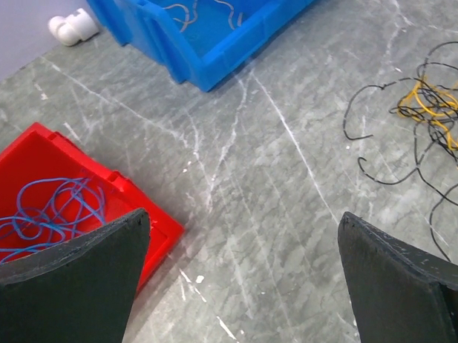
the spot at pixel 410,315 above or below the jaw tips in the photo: Below
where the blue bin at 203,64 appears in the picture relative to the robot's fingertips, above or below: Above
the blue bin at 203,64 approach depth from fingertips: 24.0 cm
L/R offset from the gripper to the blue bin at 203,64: Left 5.5 cm
